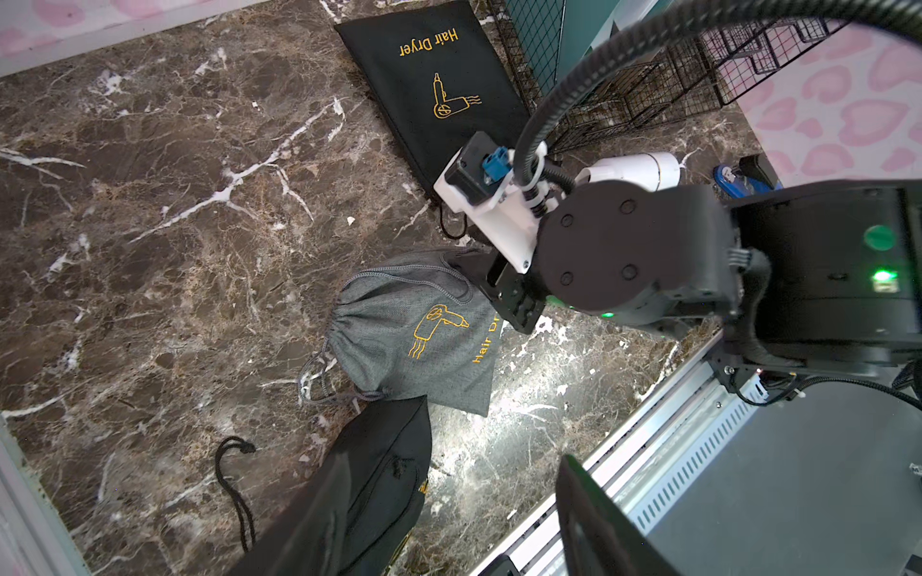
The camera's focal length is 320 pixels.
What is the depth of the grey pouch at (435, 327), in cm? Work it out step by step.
True span ≈ 19.5 cm
Opposite edges: (334, 309), (499, 339)
Span in pixels = √((499 − 334)² + (339 − 309)²) = 168 px
Depth = focal length × true span ÷ span in pixels = 320 × 19.5 ÷ 168 = 37.1 cm
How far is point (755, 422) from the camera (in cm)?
51.6
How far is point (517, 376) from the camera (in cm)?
43.1
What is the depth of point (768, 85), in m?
0.619
